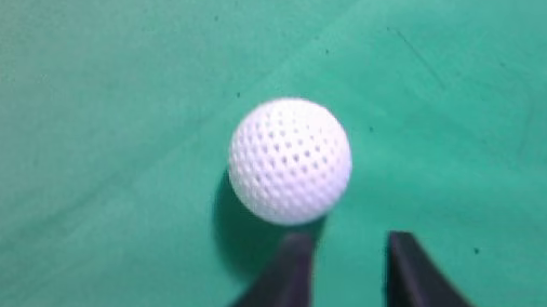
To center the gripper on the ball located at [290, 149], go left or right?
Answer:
left
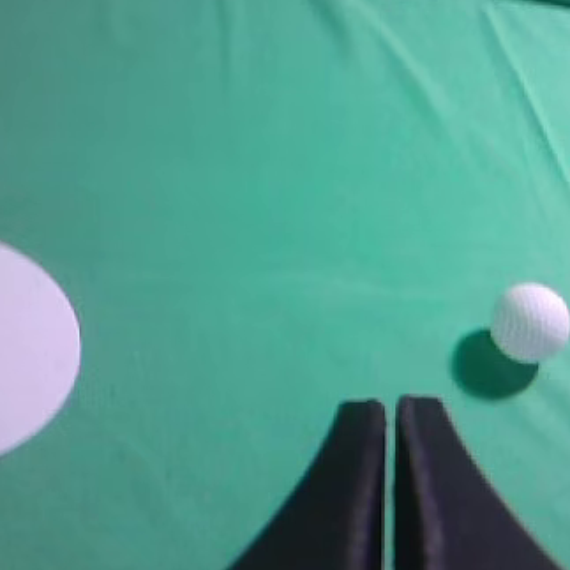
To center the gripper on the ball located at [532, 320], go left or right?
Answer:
right
